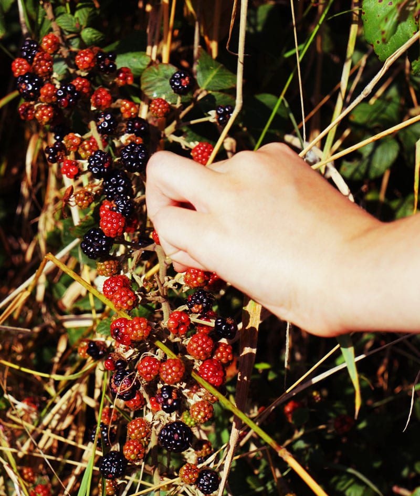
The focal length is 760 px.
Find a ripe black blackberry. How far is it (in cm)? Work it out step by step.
Pixel: (175, 436)
Edges: (158, 436), (192, 436)
Size in pixels = 192 - 158 = 34 px
Real size ≈ 1.8 cm
Depth = focal length * real size / size in pixels = 760 * 1.8 / 34 = 40.2 cm
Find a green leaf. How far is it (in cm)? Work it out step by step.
Pixel: (350, 367)
Edges: (344, 334), (356, 417)
Size in pixels = sqrt((356 - 344)^2 + (417 - 334)^2) = 84 px
Real size ≈ 4.2 cm
Depth = focal length * real size / size in pixels = 760 * 4.2 / 84 = 38.0 cm
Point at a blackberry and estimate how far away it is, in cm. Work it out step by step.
Pixel: (124, 384)
Edges: (117, 369), (130, 399)
Size in pixels = sqrt((130 - 117)^2 + (399 - 369)^2) = 33 px
Real size ≈ 1.7 cm
Depth = focal length * real size / size in pixels = 760 * 1.7 / 33 = 39.2 cm
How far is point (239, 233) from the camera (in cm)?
35.1
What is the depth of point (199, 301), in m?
0.405
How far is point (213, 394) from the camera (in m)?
0.391
